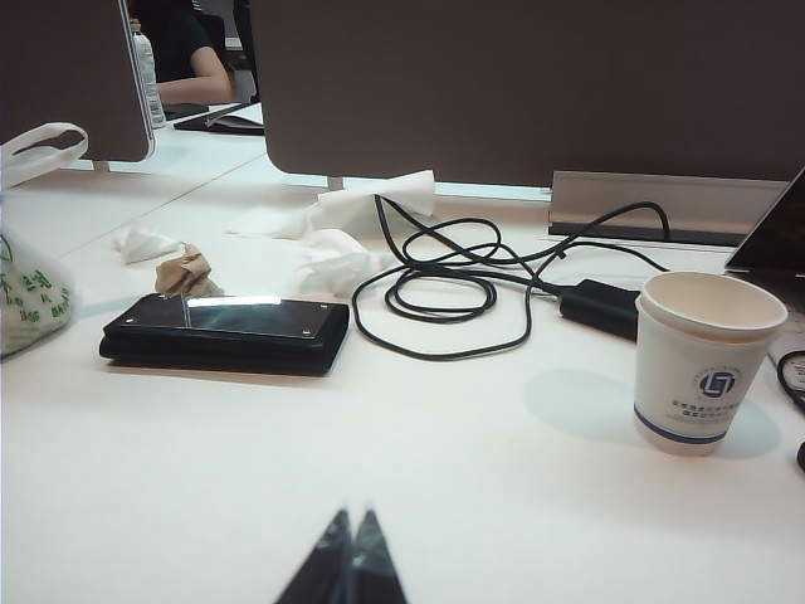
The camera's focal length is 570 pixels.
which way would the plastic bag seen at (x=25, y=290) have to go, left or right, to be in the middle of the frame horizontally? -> Right
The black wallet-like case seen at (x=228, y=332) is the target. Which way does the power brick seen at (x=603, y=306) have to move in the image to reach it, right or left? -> Left
